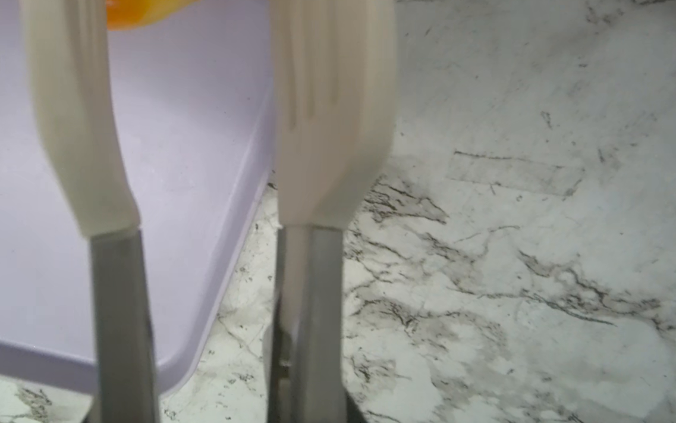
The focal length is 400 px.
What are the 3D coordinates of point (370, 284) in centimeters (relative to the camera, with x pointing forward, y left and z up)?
(20.2, -1.2, -3.0)

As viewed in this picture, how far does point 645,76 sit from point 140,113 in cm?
19.3

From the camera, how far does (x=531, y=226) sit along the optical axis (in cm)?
20.7

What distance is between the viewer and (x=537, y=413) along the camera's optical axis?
0.27 m

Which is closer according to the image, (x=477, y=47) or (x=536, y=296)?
(x=477, y=47)

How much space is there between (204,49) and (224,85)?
0.01 metres

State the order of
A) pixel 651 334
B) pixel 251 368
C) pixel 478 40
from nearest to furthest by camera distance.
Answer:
pixel 478 40
pixel 251 368
pixel 651 334

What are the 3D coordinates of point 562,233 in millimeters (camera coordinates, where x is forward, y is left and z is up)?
(213, -94, -7)

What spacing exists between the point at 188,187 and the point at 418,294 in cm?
11.9

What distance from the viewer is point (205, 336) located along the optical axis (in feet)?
0.58

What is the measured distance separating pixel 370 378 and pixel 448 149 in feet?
0.39

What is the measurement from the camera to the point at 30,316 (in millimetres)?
160

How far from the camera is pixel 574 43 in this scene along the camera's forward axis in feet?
0.56

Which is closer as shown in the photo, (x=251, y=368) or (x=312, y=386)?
(x=312, y=386)

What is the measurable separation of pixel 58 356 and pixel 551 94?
0.24 metres

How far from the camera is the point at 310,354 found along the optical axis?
6.9cm

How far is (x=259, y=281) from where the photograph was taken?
0.19 m

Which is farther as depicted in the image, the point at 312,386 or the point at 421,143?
the point at 421,143

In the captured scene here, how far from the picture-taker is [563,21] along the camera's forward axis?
16.5cm

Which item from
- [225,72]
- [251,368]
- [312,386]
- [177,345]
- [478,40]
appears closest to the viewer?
[312,386]

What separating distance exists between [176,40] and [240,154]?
0.05 m

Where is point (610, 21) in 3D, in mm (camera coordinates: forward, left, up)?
(170, -95, 66)

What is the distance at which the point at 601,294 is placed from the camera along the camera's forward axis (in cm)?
23.7
